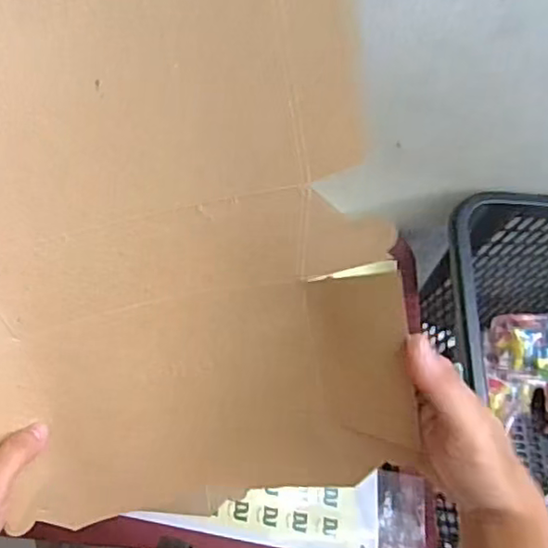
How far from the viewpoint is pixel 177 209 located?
0.30 metres

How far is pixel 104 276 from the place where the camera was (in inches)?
12.02

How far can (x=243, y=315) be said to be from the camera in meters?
0.32

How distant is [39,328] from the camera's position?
30.0 cm

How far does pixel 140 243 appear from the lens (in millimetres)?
303

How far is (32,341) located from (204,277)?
102mm

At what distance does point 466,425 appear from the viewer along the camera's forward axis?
0.971 ft

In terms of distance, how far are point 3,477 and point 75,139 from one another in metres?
0.18

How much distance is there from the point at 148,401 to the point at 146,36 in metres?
0.21

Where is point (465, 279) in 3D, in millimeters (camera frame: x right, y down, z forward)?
(170, 4, 606)

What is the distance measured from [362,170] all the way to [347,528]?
0.37 meters

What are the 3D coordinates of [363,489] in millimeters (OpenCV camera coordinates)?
(82, 227, 655)

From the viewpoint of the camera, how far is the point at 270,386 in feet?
1.12

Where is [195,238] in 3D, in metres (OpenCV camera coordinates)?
(-0.045, -0.019, 0.305)

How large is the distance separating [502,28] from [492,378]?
1.928 ft

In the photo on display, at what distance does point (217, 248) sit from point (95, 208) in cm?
6.8

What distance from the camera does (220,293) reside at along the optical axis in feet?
1.04

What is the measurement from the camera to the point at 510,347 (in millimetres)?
912
